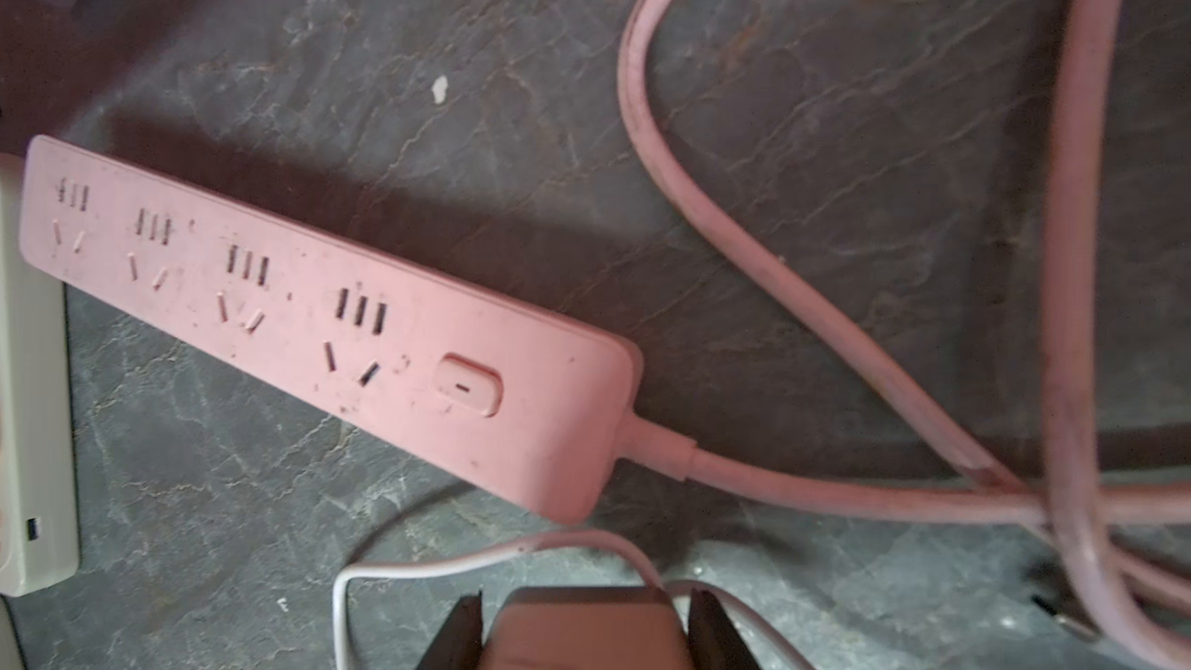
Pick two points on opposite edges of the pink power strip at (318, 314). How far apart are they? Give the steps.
True span ≈ 4.4 cm
Edge pixels: (290, 393), (345, 240)
Span in pixels = sqrt((345 - 290)^2 + (393 - 240)^2) = 163 px
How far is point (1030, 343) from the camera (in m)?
0.10
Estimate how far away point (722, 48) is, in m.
0.12
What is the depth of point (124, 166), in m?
0.15
